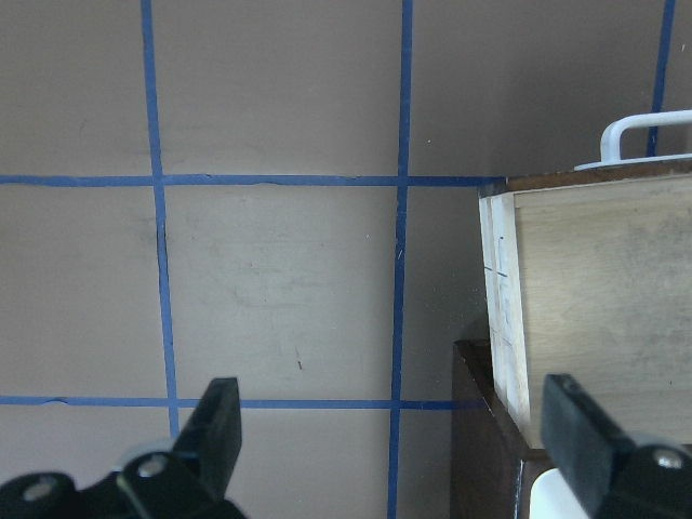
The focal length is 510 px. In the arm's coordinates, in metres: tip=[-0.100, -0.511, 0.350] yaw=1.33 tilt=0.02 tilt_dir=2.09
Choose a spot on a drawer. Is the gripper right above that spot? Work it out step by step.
Drawer: pixel (584, 304)
Where the gripper would land: (368, 230)
Offset right in the image: about 0.165 m
Offset up in the image: about -0.045 m
Image right, in the arm's axes = (cos(yaw), sin(yaw)) = (cos(1.33), sin(1.33)) = (0.238, 0.971)
Image up, in the arm's axes = (-sin(yaw), cos(yaw)) = (-0.971, 0.238)
Move = offset right * image right + offset up * image up = 0.165 * (0.238, 0.971) + (-0.045) * (-0.971, 0.238) = (0.083, 0.150) m
Target = tip + move = (-0.100, -0.511) + (0.083, 0.150) = (-0.017, -0.361) m
Distance to move = sqrt(0.083^2 + 0.150^2) = 0.171 m
Lined up (within 0.02 m)? 0.171 >= 0.02, so no
